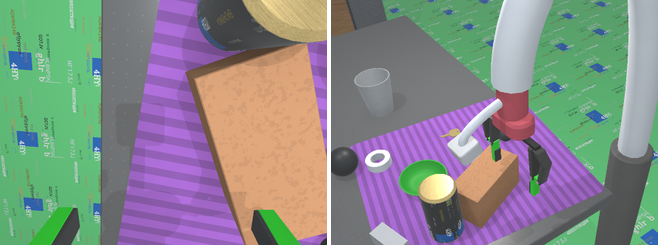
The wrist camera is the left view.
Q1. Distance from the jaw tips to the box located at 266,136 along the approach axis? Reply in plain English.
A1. Along the gripper's pointing direction, the box located at 266,136 lies ahead of the fingertips by 0.034 m.

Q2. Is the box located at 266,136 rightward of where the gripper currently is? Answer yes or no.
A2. yes

